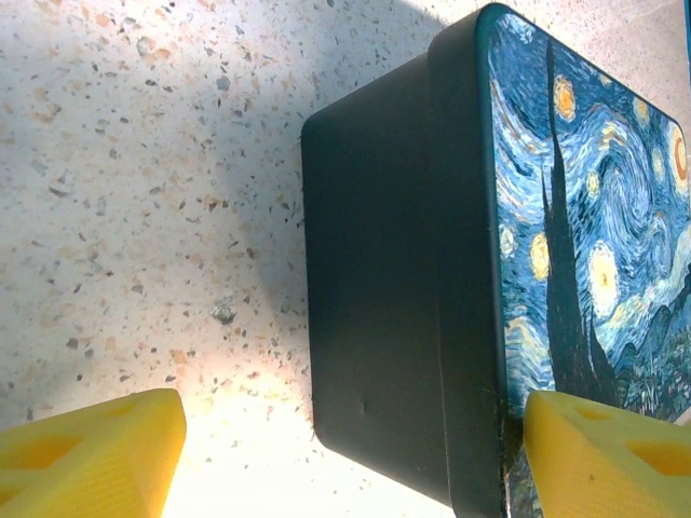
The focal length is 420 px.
Please determine whether pixel (254, 151) is closer to the camera than pixel (662, 167). Return JSON. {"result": true}
Compare the depth of pixel (539, 286) and pixel (363, 343); which is closer to the camera? Return JSON. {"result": "pixel (539, 286)"}
Looking at this photo, what's the depth of pixel (165, 235)? Give it in meters. Return JSON. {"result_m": 0.119}
Distance from camera to pixel (351, 365): does it exceed 0.3 m? Return JSON. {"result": false}
What distance is pixel (31, 405) from the camera at? Give it in meters. Return JSON. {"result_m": 0.097}
How far apart are pixel (539, 286) and pixel (662, 167) in real space, point to point? Give it in meters. Return JSON. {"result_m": 0.117}
How far from pixel (363, 343) is pixel (165, 235)? Give it in meters. Return JSON. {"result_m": 0.064}
